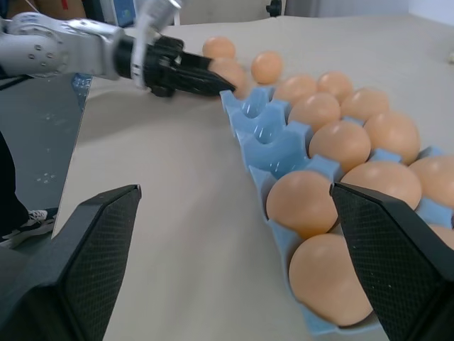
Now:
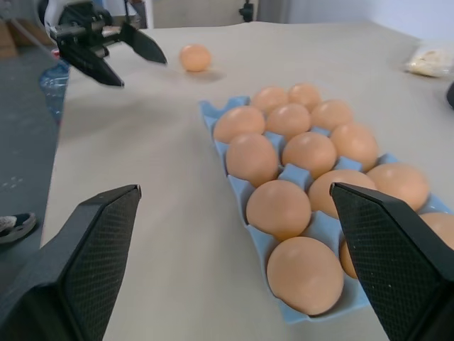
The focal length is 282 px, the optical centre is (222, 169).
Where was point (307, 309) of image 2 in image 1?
[336, 318]
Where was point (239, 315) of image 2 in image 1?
[255, 320]
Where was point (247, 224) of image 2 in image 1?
[268, 219]
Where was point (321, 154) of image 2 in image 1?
[354, 145]
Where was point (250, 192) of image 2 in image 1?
[271, 184]
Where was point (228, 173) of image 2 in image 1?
[248, 164]
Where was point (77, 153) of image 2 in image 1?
[95, 143]
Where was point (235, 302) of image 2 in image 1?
[251, 306]
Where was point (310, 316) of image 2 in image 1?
[339, 327]
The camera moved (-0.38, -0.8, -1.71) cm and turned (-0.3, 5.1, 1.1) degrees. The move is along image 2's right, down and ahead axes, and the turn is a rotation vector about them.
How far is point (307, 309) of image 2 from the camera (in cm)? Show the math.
Same point in image 1: (336, 318)
Lens distortion: small
With the camera's turn undone = (336, 318) rotated by (0.3, -5.1, -1.1) degrees = (310, 310)
Parallax in x = 310 - 307 = 3 px, too small to triangulate
Depth ≈ 14.3 cm
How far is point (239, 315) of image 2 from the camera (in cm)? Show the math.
Same point in image 1: (255, 320)
Lens distortion: small
With the camera's turn undone = (255, 320) rotated by (0.3, -5.1, -1.1) degrees = (233, 317)
Parallax in x = 233 - 239 = -6 px, too small to triangulate
Depth ≈ 16.1 cm
